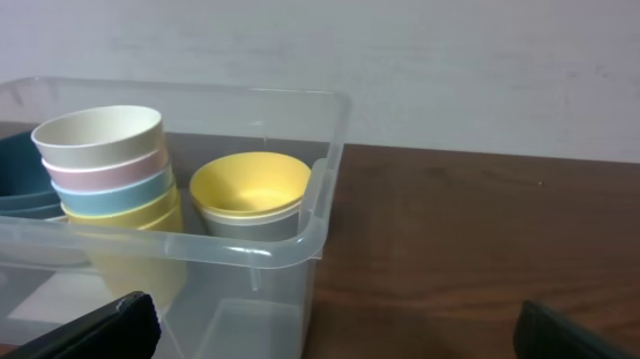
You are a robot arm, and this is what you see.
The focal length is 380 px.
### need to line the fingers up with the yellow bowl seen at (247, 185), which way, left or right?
left

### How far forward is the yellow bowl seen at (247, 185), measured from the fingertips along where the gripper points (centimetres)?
29.7

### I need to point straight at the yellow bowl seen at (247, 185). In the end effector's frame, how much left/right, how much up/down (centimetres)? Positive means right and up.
-9.1, -9.0

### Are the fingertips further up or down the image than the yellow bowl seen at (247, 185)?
down

